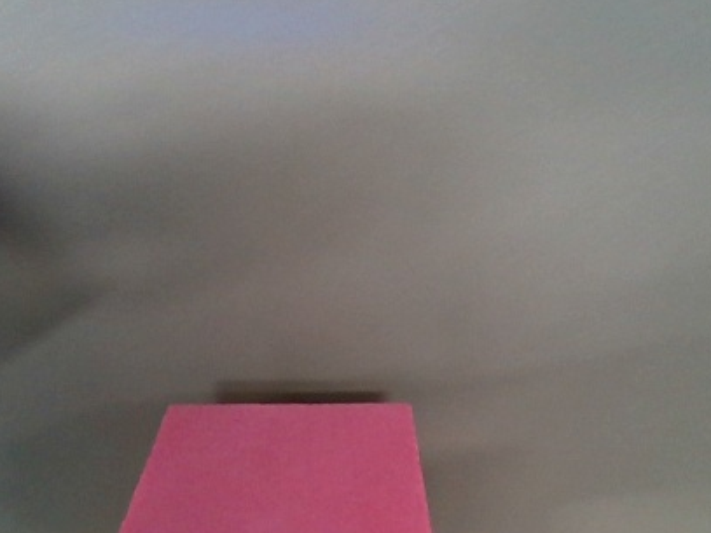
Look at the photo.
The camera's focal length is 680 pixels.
**what is distance of the spot at (503, 268) to the camera**
0.16 metres

**What's the camera's distance to the spot at (668, 107)?**
0.15 metres

**What depth does the camera see the spot at (70, 180) at?**
0.15 metres

**What's the camera's distance to the spot at (173, 287)?**
0.16 metres

**Calculate the distance from the spot at (460, 208) to the spot at (565, 287).**
0.03 metres

